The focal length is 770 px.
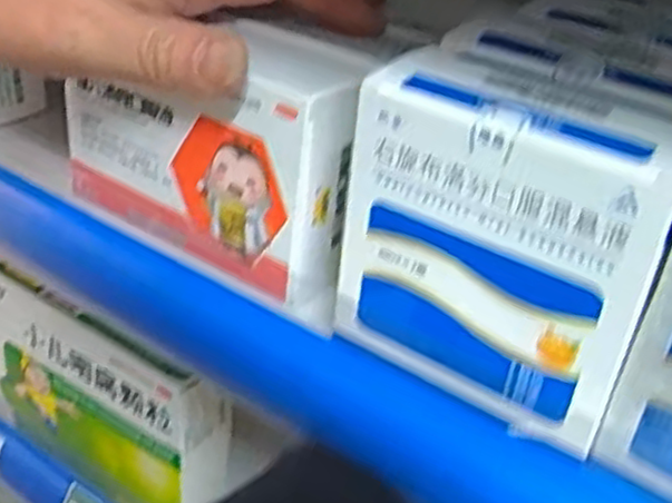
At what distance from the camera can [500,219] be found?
0.681 ft

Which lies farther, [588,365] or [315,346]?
[315,346]

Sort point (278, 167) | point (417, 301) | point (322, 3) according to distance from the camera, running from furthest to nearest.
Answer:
point (322, 3) → point (278, 167) → point (417, 301)

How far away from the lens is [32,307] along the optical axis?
0.413 meters

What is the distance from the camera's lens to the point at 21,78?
388mm

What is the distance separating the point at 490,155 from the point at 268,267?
0.108 meters

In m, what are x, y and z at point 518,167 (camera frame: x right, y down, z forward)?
(0.047, -0.022, 0.197)

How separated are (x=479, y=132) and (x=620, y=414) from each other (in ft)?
0.286

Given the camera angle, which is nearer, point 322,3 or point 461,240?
point 461,240

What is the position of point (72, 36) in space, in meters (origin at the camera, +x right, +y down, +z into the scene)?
(-0.086, -0.071, 0.254)

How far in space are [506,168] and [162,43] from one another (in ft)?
0.390

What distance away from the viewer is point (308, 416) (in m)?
0.267

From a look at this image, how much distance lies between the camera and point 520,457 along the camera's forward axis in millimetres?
229

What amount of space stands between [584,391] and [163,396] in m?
0.221

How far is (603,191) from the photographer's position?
18.7 cm

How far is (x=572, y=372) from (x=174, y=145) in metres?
0.165

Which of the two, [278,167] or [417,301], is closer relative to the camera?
[417,301]

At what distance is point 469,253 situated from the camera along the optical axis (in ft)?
0.717

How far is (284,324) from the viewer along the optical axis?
27.5cm

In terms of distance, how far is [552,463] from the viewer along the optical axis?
0.738 ft

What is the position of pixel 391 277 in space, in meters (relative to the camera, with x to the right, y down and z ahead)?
(0.017, 0.008, 0.238)

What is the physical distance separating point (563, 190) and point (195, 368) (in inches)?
6.58

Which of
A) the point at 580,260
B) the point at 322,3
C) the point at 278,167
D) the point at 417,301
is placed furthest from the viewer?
the point at 322,3
